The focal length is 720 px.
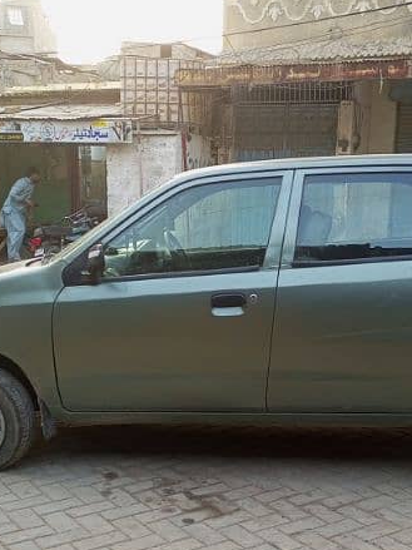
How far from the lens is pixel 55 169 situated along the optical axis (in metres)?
17.0

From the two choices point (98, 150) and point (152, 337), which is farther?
point (98, 150)

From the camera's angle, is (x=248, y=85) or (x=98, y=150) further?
(x=98, y=150)

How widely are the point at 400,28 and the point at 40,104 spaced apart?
24.1 ft

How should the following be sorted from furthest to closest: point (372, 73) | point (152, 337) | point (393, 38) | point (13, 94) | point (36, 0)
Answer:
point (36, 0) > point (13, 94) > point (393, 38) > point (372, 73) > point (152, 337)

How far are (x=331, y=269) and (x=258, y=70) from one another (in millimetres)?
8803

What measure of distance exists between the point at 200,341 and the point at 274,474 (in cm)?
91

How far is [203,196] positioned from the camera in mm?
4074

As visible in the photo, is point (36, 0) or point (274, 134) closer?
point (274, 134)

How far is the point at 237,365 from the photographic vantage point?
3.87m

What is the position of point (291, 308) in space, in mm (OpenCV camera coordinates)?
(451, 180, 3811)

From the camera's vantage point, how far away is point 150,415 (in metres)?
4.02

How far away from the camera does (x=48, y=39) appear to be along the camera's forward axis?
51226 mm

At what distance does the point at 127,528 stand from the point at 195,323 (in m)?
1.10

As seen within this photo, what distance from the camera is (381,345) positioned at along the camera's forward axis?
12.4ft

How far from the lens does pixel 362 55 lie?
12027 millimetres

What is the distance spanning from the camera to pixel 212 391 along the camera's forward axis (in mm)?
3921

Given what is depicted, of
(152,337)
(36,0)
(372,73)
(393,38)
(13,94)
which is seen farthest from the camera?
(36,0)

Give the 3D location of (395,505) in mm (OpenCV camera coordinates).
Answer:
(980, 1194, 3645)

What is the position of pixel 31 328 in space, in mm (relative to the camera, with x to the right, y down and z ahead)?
(-957, 300, 4021)

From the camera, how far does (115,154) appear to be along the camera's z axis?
13.9 meters

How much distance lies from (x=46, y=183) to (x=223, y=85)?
6176 mm

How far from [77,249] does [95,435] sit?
1.37 meters
